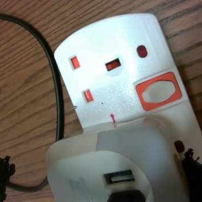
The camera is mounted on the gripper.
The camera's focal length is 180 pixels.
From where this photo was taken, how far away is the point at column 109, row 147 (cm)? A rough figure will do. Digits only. 8
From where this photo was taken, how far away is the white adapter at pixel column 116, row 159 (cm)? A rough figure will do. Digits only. 7
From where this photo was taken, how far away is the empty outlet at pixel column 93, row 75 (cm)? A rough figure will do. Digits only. 11
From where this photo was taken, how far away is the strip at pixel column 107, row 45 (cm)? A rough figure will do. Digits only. 10
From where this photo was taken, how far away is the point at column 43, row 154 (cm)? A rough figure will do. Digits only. 17
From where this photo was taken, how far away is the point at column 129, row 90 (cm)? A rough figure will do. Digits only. 10
